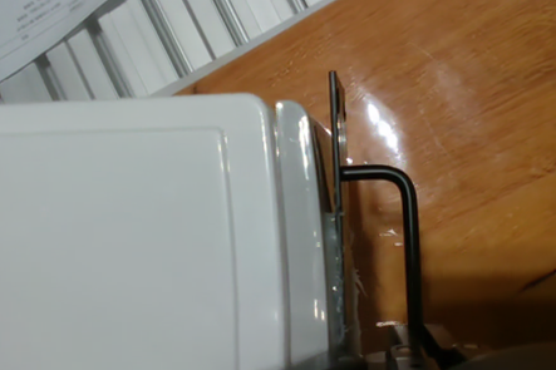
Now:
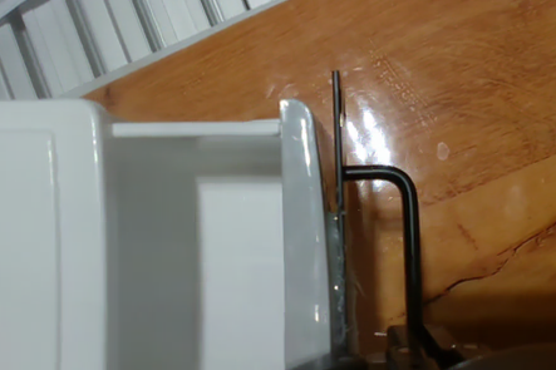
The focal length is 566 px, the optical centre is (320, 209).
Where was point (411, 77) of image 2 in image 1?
[508, 47]
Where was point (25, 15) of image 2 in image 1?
[101, 19]
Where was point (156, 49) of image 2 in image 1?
[240, 43]
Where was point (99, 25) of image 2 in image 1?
[179, 23]
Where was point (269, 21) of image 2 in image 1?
[355, 3]
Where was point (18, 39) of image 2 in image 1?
[95, 44]
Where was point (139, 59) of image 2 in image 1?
[224, 55]
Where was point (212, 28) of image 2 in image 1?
[296, 16]
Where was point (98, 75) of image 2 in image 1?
[182, 75]
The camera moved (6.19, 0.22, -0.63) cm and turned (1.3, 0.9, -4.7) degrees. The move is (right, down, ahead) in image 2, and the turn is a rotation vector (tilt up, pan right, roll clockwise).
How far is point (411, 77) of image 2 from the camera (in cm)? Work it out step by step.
Match in image 1: (508, 47)
Lens distortion: small
Without the rotation = (508, 47) rotated by (-1.3, -0.9, 4.7) degrees = (509, 77)
Parallax in x = 509 - 411 = 98 px
Pixels from centre = 509 - 320 = 189 px
Depth = (focal length · move right - pixels from centre · move ahead) / parallax = (566 · 6.19 - 189 · (-0.63)) / 98 = (3503.54 - (-119.07)) / 98 = 3622.61 / 98 = 37.0 cm
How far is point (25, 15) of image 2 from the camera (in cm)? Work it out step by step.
Match in image 1: (101, 19)
Lens distortion: small
Without the rotation = (101, 19) rotated by (-1.3, -0.9, 4.7) degrees = (108, 15)
Parallax in x = 108 - 25 = 83 px
Pixels from centre = 108 - 320 = -212 px
Depth = (focal length · move right - pixels from centre · move ahead) / parallax = (566 · 6.19 - (-212) · (-0.63)) / 83 = (3503.54 - 133.56) / 83 = 3369.98 / 83 = 40.6 cm
